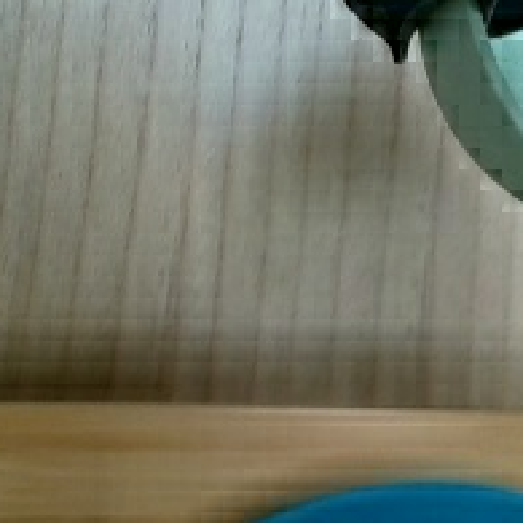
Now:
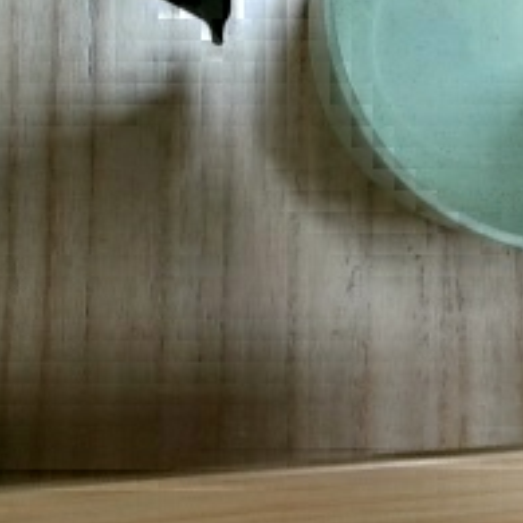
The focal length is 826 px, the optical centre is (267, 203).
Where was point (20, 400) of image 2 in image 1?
out of view
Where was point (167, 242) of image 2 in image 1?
out of view
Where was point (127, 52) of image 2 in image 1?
out of view
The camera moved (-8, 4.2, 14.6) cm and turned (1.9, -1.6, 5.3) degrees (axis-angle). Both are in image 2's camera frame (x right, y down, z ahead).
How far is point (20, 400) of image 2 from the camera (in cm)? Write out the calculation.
Same point in image 1: out of view, so can't triangulate
Depth ≈ 21.3 cm
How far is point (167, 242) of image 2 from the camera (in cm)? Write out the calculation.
Same point in image 1: out of view, so can't triangulate
Depth ≈ 22.0 cm
